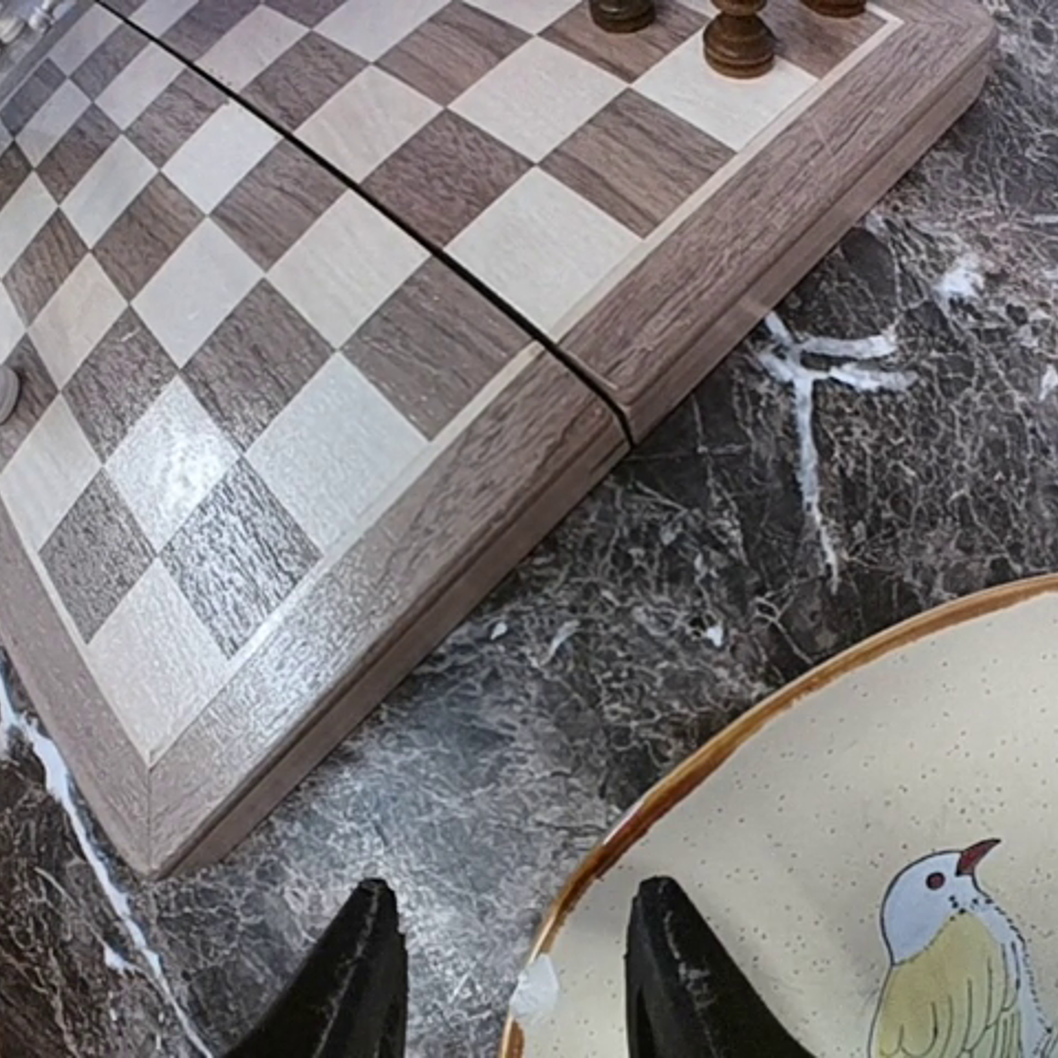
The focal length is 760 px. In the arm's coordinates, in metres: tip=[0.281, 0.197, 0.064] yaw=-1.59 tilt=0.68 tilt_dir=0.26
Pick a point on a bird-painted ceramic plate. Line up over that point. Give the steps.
Bird-painted ceramic plate: pixel (957, 849)
Going straight down, the gripper lands at: (576, 836)
Error right in the picture ≈ 0.075 m
Error up in the picture ≈ -0.004 m
Picture right, in the arm's axes = (cos(yaw), sin(yaw)) = (cos(-1.59), sin(-1.59)) = (-0.019, -1.000)
Picture up, in the arm's axes = (-sin(yaw), cos(yaw)) = (1.000, -0.019)
Move = error right × picture right + error up × picture up = 0.075 × (-0.019, -1.000) + (-0.004) × (1.000, -0.019) = (-0.005, -0.075) m
Goal = tip + move = (0.281, 0.197) + (-0.005, -0.075) = (0.276, 0.122) m
Length of the move = √((-0.005)² + (-0.075)²) = 0.075 m
Lined up already (within 0.02 m)? 0.075 ≥ 0.02, so no
